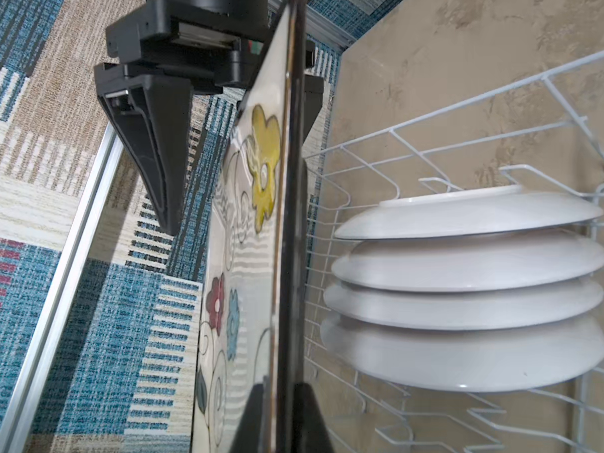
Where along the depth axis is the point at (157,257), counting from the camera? Looks like 0.532 m.
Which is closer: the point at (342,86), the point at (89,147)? Should be the point at (89,147).
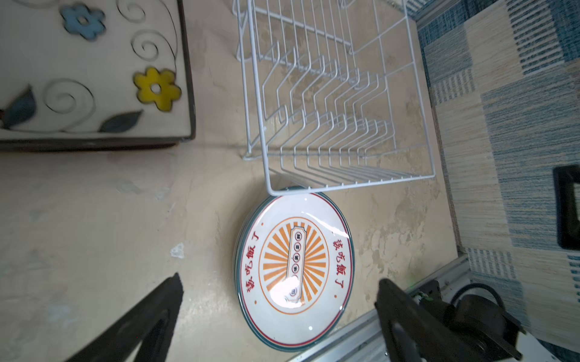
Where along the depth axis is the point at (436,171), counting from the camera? Looks like 0.599 m.
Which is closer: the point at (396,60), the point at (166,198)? Should be the point at (166,198).
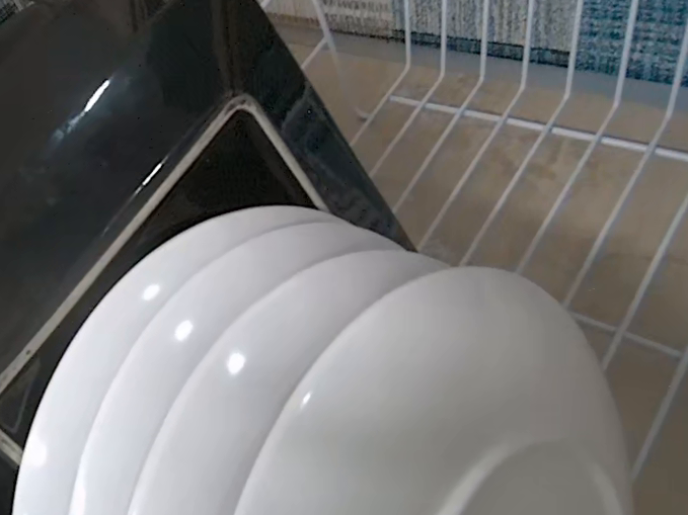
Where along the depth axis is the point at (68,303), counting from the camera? Looks like 0.210 m.
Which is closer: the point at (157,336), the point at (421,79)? Should be the point at (157,336).
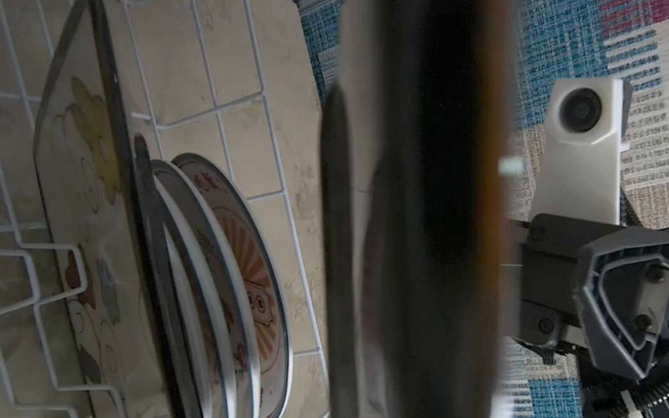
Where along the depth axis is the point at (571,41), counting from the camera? Looks like 0.607 m.
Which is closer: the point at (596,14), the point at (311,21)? Should be the point at (596,14).
